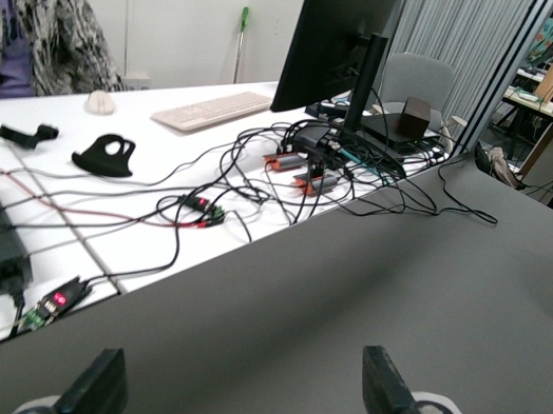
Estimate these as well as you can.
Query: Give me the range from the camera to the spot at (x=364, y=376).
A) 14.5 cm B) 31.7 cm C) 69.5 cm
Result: A) 14.5 cm
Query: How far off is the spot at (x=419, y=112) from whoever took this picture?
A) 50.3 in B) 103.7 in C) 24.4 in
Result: A) 50.3 in
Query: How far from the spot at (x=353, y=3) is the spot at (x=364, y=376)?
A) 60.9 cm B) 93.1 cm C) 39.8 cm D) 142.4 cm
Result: B) 93.1 cm
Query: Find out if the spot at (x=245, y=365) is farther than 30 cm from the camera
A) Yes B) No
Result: A) Yes
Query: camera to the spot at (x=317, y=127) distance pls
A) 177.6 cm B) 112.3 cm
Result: B) 112.3 cm
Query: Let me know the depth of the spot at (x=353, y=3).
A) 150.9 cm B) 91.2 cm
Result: B) 91.2 cm
